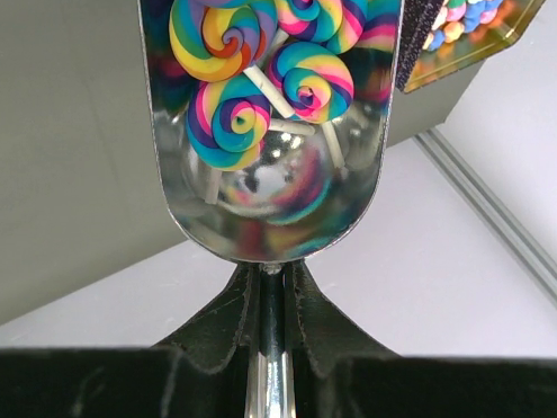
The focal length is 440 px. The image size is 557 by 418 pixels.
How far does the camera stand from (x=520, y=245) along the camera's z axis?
665mm

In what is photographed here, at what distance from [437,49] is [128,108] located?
0.333 metres

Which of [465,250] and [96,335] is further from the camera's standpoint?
[465,250]

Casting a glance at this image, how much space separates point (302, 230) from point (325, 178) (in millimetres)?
16

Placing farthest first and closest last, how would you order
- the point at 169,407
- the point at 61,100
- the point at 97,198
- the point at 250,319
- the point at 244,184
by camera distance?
1. the point at 97,198
2. the point at 61,100
3. the point at 244,184
4. the point at 250,319
5. the point at 169,407

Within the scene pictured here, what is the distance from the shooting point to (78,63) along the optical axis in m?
0.276

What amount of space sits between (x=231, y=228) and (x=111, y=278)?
481mm

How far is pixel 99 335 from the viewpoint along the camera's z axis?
0.518 metres

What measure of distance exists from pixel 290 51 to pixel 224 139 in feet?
0.089

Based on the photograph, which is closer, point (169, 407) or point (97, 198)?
point (169, 407)

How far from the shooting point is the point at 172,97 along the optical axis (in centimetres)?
10.9

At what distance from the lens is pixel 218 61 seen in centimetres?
10.5

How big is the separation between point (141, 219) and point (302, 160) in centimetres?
38.6

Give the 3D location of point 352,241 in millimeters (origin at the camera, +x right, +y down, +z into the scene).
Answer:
(108, 47, 643)

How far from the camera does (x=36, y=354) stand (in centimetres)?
3.4

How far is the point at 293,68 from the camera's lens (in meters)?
0.108

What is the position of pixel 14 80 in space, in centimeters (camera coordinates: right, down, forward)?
(-15.8, -7.7, 26.2)

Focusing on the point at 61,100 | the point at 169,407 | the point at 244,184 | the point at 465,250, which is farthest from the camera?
the point at 465,250

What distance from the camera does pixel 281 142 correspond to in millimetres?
115

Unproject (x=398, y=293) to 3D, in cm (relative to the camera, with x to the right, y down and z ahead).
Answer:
(16.8, 11.8, 61.5)

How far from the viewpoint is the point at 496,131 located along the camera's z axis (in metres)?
0.651

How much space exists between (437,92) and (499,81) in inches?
3.55

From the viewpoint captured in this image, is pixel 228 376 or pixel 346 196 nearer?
pixel 228 376
